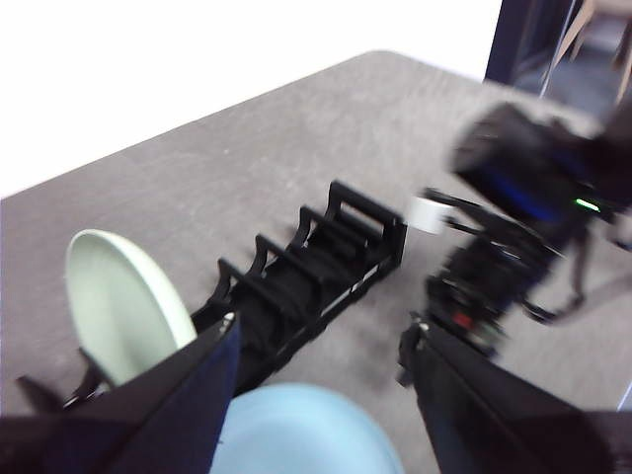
Q1. Point (448, 75) is how far from the camera?
(A) 101.9 centimeters (B) 48.4 centimeters (C) 23.0 centimeters (D) 214.7 centimeters
A1. A

Q2. What's the distance from my viewpoint to point (501, 432)?
(A) 4.3 centimeters (B) 1.3 centimeters (C) 2.4 centimeters (D) 7.8 centimeters
A2. D

Q3. Which object, point (179, 441) or point (3, 277), has more distance to the camera?
(A) point (3, 277) (B) point (179, 441)
A3. A

Q4. how far is it point (3, 277) to point (216, 108)
(A) 98.9 centimeters (B) 200.7 centimeters (C) 48.8 centimeters
A4. C

Q5. Is point (315, 200) nearer than 30 centimeters to the camera or not?
(A) No (B) Yes
A5. A

Q6. If I'm looking through this camera, how far away is point (216, 108)?
(A) 89.5 centimeters (B) 168.0 centimeters
A6. A

Q7. How far away from the viewer does point (351, 414) sit?
(A) 9.4 centimeters (B) 42.5 centimeters (C) 20.0 centimeters
A7. B

Q8. If you measured straight from point (501, 432) to point (448, 75) with a ruler, what would you get?
(A) 264.8 centimeters (B) 66.5 centimeters (C) 105.4 centimeters (D) 167.1 centimeters
A8. C

